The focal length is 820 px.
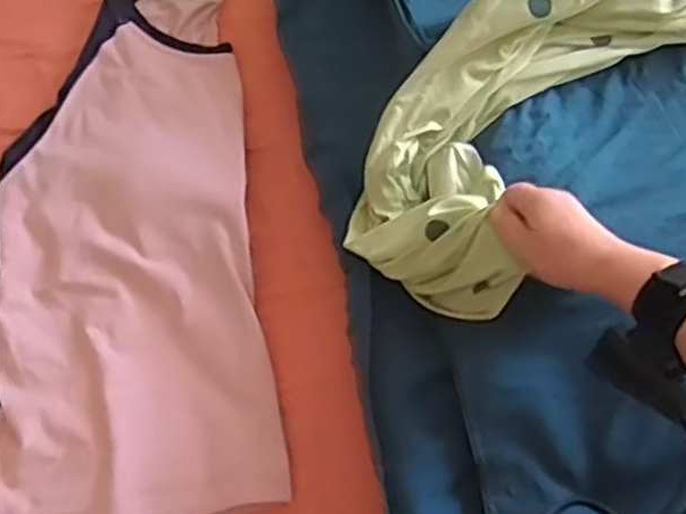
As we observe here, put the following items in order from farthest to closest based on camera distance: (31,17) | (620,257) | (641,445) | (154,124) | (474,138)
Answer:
(31,17)
(154,124)
(474,138)
(641,445)
(620,257)

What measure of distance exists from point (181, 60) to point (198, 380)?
1.050 ft

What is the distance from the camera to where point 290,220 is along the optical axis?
814 mm

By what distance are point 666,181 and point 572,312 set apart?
0.151 m

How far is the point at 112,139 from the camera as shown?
0.820 metres

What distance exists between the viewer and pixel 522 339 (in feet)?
2.238

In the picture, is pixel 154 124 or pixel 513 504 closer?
pixel 513 504

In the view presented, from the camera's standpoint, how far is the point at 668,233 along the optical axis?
669 mm

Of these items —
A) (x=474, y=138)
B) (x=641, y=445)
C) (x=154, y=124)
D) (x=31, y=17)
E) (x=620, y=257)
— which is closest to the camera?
(x=620, y=257)

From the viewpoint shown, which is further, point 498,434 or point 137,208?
point 137,208

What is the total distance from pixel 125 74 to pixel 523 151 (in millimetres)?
408

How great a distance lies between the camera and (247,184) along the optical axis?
0.831 metres

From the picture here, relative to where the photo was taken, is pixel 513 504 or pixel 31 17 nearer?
pixel 513 504

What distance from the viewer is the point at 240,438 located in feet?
2.462

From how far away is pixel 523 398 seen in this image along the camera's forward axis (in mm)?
678

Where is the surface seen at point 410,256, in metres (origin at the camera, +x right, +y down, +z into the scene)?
(0.056, -0.001, 0.661)

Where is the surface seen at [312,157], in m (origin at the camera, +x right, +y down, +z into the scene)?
(-0.026, -0.096, 0.794)

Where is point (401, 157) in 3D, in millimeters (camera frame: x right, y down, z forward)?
(52, -85, 700)

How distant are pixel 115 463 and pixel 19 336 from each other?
14.5 cm

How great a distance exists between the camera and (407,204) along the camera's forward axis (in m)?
0.714

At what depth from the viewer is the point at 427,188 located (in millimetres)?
715

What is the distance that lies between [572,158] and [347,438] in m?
0.321

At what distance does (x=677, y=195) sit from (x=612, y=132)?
9.1 cm
